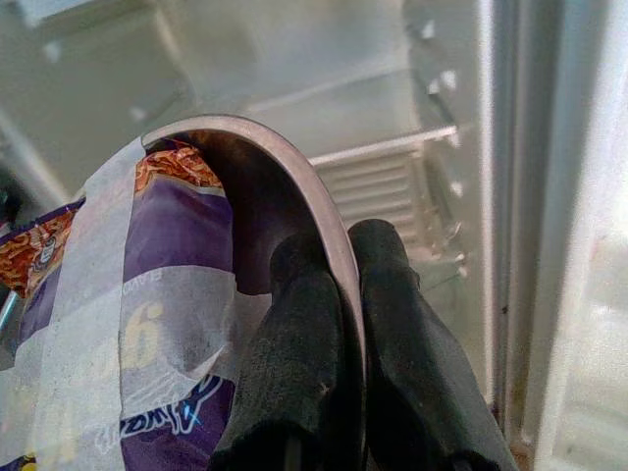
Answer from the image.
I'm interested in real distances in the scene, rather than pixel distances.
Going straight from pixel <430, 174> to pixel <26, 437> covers 567 mm.
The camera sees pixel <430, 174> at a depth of 595 mm.
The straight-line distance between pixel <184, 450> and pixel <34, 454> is 50 mm.
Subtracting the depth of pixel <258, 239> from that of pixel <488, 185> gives 189 mm.
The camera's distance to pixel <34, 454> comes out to 102 mm.
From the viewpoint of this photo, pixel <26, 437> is 106 mm away.
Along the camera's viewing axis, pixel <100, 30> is 450 mm out.
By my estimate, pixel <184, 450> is 83 mm from the camera.
